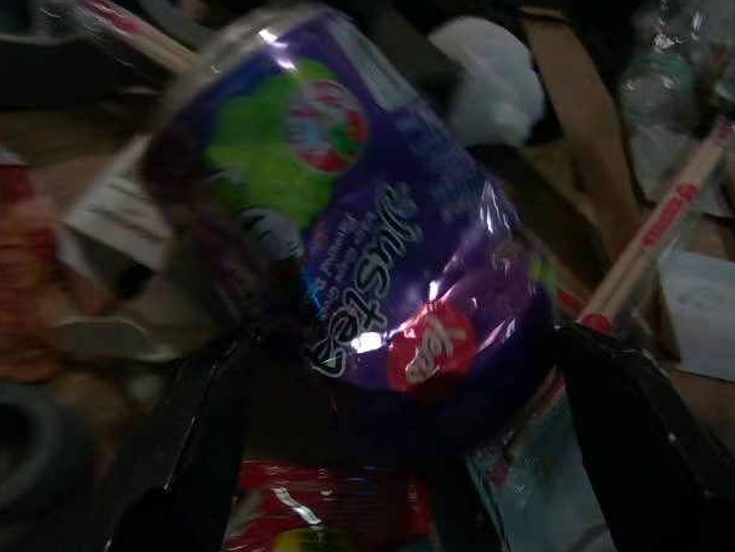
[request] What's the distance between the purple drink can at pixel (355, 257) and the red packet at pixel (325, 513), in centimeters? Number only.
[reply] 7.1
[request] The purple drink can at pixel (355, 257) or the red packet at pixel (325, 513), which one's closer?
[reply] purple drink can
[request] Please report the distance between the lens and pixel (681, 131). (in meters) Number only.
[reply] 0.208
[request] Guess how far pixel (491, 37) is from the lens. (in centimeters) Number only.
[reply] 16.2
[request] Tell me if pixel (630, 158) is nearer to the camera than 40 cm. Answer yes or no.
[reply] Yes
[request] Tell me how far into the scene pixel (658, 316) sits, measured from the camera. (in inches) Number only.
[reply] 6.9
